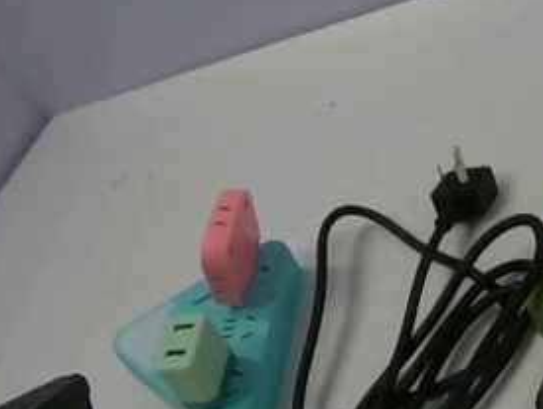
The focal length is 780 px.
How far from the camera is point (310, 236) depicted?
22.01 inches

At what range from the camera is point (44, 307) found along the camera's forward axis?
706 mm

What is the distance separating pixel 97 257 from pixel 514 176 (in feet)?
1.29

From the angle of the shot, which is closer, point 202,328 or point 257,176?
point 202,328

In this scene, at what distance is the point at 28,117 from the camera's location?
3.553ft

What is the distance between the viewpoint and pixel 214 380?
43.5 cm

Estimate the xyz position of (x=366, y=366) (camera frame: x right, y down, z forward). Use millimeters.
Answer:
(55, 94, 442)

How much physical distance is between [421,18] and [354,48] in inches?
2.60

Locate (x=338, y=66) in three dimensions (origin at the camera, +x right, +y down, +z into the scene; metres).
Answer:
(0.061, -0.122, 0.713)

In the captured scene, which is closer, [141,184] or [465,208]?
[465,208]

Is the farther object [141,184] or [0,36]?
[0,36]

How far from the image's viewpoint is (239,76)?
812mm

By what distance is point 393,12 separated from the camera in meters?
0.72

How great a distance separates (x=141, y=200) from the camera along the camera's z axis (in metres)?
0.75

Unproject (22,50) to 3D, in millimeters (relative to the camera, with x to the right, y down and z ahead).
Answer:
(-302, -185, 1006)

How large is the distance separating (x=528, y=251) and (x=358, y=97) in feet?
0.85

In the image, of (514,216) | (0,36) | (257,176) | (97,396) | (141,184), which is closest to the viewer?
(514,216)

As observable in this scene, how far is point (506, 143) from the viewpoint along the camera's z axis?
51.0 cm

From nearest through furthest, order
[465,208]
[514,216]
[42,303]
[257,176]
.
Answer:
[514,216] < [465,208] < [257,176] < [42,303]

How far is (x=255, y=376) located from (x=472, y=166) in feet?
0.62

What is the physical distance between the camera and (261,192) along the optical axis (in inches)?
24.99

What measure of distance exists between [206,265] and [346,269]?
96 mm

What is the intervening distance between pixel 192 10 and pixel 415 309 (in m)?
0.52
